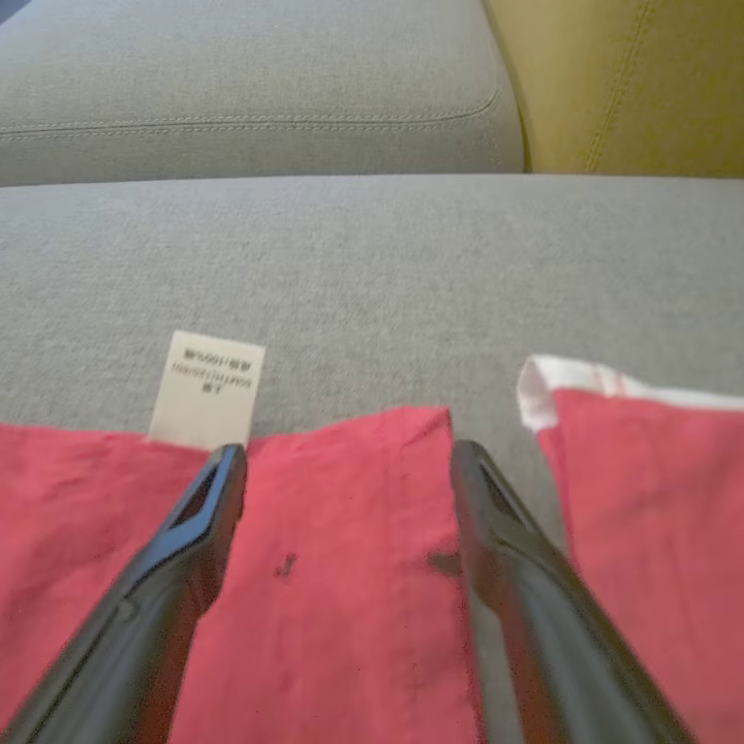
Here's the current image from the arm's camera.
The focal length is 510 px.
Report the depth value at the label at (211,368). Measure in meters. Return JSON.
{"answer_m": 0.142}

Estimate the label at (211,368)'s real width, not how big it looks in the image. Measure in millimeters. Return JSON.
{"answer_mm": 25}

